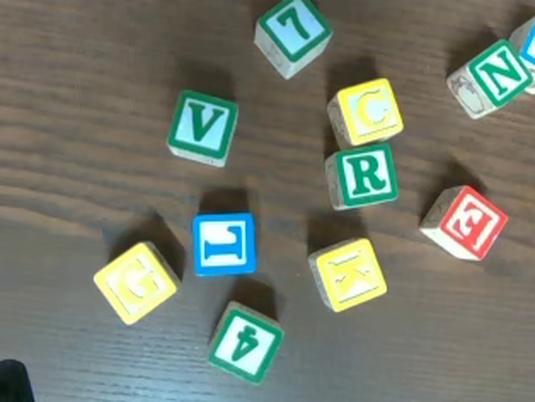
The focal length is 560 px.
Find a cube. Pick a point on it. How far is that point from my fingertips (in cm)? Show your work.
Where the fingertips would meet: at (292, 394), depth ≈ 9.5 cm
Cube: at (135, 281), depth ≈ 27.1 cm
Ahead = object depth - fingertip depth = 27.1 - 9.5 = 17.6 cm
Right of the fingertips ≈ -7.9 cm
Down from the fingertips ≈ 0.7 cm
Total distance = √(ahead² + right² + down²) = √(17.6² + (-7.9)² + 0.7²) = 19.3 cm
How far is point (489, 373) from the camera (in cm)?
32.2
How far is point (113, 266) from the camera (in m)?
0.27
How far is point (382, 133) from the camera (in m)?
0.29
